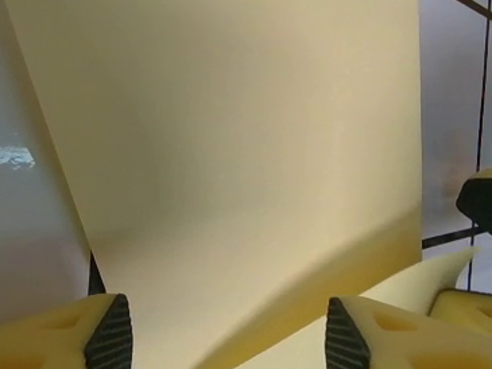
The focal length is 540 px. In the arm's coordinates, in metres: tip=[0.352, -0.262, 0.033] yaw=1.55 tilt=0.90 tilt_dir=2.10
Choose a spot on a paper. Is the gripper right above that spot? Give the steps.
Paper: pixel (237, 138)
Going straight down, the gripper lands at: (157, 293)
Gap right in the picture ~ 0.016 m
Gap up in the picture ~ 0.030 m
Picture right, in the arm's axes = (cos(yaw), sin(yaw)) = (cos(1.55), sin(1.55)) = (0.021, 1.000)
Picture up, in the arm's axes = (-sin(yaw), cos(yaw)) = (-1.000, 0.021)
Move = gap right * picture right + gap up * picture up = 0.016 * (0.021, 1.000) + 0.030 * (-1.000, 0.021) = (-0.030, 0.017) m
Target = tip + move = (0.352, -0.262) + (-0.030, 0.017) = (0.322, -0.245) m
Distance to move = sqrt((-0.030)**2 + 0.017**2) = 0.034 m
Lined up (within 0.02 m)? 0.034 >= 0.02, so no
